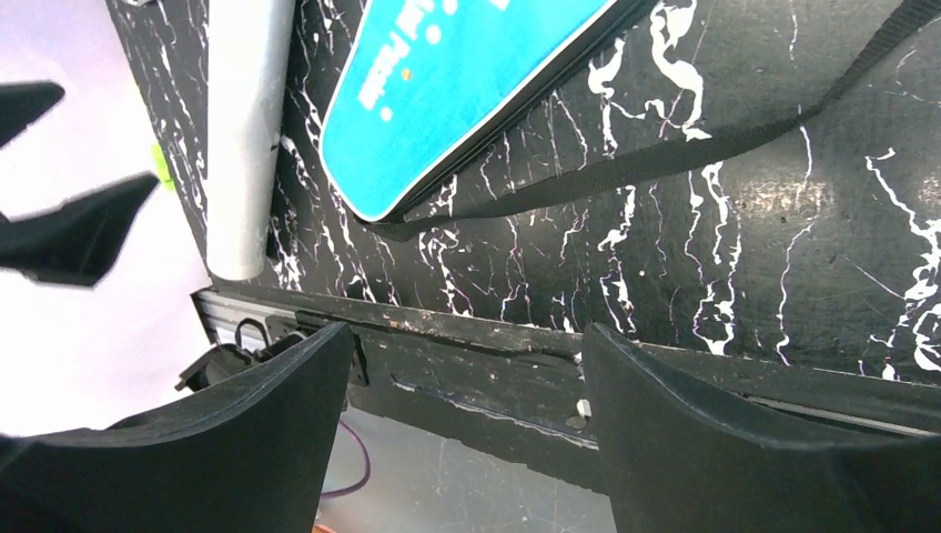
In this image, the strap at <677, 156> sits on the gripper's right.
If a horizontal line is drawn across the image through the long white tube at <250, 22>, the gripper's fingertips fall below it.
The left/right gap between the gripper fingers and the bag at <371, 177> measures 8.5 cm left.
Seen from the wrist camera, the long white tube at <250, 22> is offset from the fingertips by 18.0 cm left.
